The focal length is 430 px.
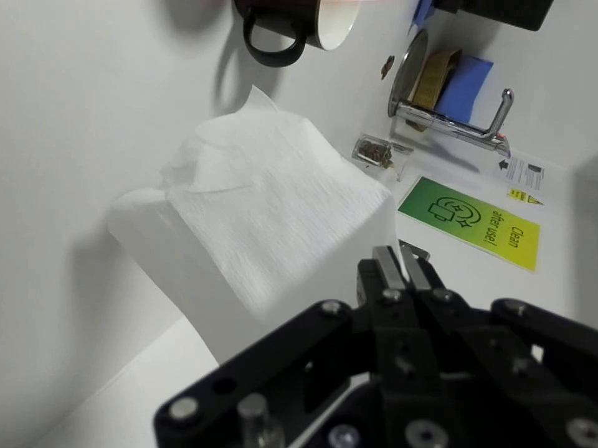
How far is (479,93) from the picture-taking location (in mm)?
1262

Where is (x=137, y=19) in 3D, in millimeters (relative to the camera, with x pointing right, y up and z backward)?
(-115, 146, -306)

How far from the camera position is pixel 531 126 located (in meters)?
1.235

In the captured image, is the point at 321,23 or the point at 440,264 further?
the point at 440,264

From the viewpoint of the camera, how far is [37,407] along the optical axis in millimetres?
392

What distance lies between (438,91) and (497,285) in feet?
2.125

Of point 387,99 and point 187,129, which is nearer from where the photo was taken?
point 187,129

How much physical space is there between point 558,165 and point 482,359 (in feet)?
4.530

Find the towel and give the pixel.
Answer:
(283, 211)

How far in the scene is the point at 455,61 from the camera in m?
1.199

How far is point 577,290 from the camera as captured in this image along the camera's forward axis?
0.792 m

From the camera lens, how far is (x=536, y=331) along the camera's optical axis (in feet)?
0.355

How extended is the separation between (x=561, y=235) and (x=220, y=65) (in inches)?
34.10

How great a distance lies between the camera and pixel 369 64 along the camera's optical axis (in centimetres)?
77.9

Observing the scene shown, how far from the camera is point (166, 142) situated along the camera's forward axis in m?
0.389

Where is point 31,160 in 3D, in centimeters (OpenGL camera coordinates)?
(-17.5, 4.1, -28.3)

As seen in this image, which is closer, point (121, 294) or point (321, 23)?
point (321, 23)

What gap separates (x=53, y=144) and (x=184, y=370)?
315mm
